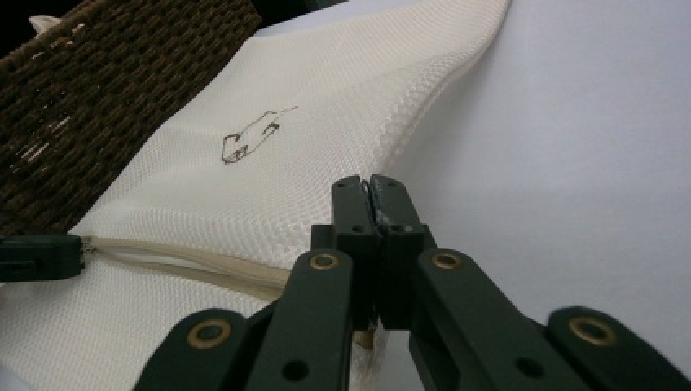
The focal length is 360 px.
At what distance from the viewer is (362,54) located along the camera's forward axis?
290 mm

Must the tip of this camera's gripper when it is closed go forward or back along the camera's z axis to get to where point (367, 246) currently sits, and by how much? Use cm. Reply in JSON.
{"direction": "back", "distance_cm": 3.1}

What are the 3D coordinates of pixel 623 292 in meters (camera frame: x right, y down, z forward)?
(0.090, 0.032, 0.114)

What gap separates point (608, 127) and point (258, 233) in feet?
0.533

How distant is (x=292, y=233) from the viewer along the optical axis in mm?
140

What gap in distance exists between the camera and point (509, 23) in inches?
9.69

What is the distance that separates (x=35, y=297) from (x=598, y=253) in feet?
1.029

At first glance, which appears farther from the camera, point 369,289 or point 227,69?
point 227,69

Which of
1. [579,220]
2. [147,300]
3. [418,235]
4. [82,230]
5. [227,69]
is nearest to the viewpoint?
[418,235]

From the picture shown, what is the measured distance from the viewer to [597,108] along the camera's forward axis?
167mm

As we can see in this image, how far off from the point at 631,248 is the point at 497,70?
134 mm

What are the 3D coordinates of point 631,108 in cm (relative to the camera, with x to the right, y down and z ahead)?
(13.0, -3.9, 15.9)

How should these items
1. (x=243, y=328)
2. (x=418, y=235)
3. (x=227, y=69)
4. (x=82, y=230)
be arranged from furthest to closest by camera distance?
(x=227, y=69) → (x=82, y=230) → (x=418, y=235) → (x=243, y=328)

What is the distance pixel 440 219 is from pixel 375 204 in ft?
0.242

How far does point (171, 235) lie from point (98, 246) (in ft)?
0.237

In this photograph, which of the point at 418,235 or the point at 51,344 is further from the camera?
the point at 51,344

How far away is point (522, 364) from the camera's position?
0.050m

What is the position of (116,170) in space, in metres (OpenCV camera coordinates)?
(-0.211, -0.023, 0.325)

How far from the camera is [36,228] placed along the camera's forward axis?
11.02 inches

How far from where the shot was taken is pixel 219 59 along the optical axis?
1.363 ft

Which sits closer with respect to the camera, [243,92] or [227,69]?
[243,92]

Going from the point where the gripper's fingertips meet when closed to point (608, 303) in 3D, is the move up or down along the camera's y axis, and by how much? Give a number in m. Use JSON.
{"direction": "down", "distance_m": 0.029}

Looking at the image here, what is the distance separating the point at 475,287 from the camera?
6.5 cm

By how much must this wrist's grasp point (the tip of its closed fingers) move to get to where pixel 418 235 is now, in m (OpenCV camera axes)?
(0.008, 0.003, -0.032)

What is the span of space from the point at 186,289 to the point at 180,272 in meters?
0.012

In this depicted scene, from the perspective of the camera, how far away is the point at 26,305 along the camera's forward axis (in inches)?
9.01

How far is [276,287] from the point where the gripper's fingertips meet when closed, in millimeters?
53
